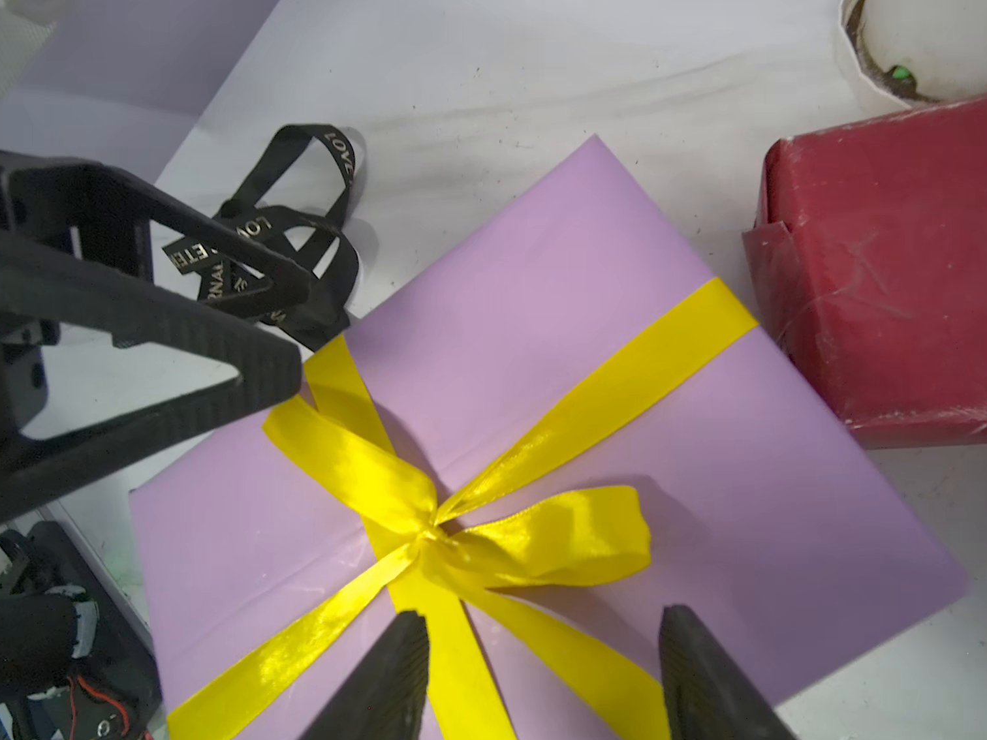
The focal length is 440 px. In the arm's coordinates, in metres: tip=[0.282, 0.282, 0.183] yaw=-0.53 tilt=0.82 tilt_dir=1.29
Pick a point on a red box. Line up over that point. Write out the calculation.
Red box: at (969, 272)
Spot straight below the gripper: (565, 613)
Gap right in the image ≈ 0.151 m
Gap up in the image ≈ 0.112 m
Image right, in the arm's axes = (cos(yaw), sin(yaw)) = (cos(-0.53), sin(-0.53)) = (0.863, -0.506)
Image up, in the arm's axes = (-sin(yaw), cos(yaw)) = (0.506, 0.863)
Move = gap right × image right + gap up × image up = 0.151 × (0.863, -0.506) + 0.112 × (0.506, 0.863) = (0.187, 0.020) m
Target = tip + move = (0.282, 0.282) + (0.187, 0.020) = (0.469, 0.302) m
Length of the move = √(0.187² + 0.020²) = 0.188 m
Lined up already (within 0.02 m)? 0.188 ≥ 0.02, so no
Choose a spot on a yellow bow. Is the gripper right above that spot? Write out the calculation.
Yellow bow: at (462, 535)
Spot straight below the gripper: (565, 613)
Gap right in the image ≈ -0.031 m
Gap up in the image ≈ 0.020 m
Image right, in the arm's axes = (cos(yaw), sin(yaw)) = (cos(-0.53), sin(-0.53)) = (0.863, -0.506)
Image up, in the arm's axes = (-sin(yaw), cos(yaw)) = (0.506, 0.863)
Move = gap right × image right + gap up × image up = -0.031 × (0.863, -0.506) + 0.020 × (0.506, 0.863) = (-0.017, 0.033) m
Target = tip + move = (0.282, 0.282) + (-0.017, 0.033) = (0.265, 0.315) m
Length of the move = √((-0.017)² + 0.033²) = 0.037 m
Lined up (within 0.02 m)? 0.037 ≥ 0.02, so no
